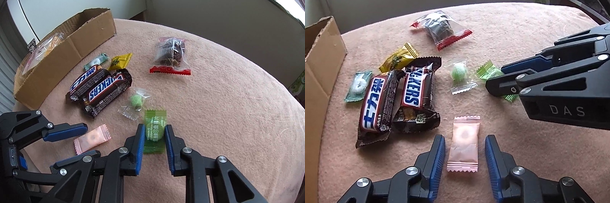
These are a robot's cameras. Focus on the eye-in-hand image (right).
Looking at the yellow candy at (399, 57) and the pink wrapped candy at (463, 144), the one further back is the yellow candy.
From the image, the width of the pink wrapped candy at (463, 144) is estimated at 2.0 centimetres.
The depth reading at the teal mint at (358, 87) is 15.2 centimetres.
